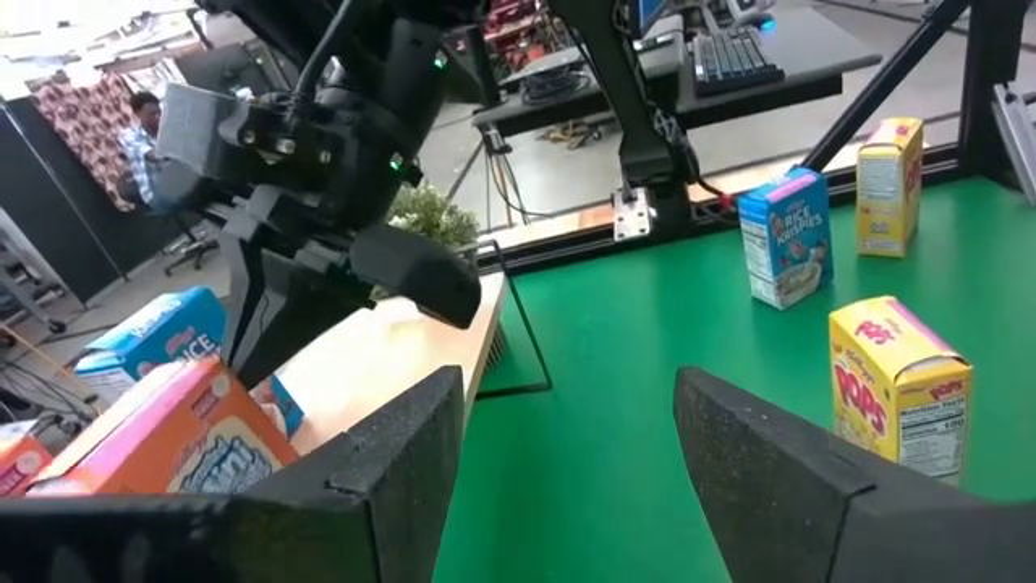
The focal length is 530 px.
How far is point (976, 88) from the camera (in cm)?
58.1
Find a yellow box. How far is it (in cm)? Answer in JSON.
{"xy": [900, 374], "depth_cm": 28.4}
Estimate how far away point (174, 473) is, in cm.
20.5
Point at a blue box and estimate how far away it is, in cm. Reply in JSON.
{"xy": [174, 331], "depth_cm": 31.2}
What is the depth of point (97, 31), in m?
4.188
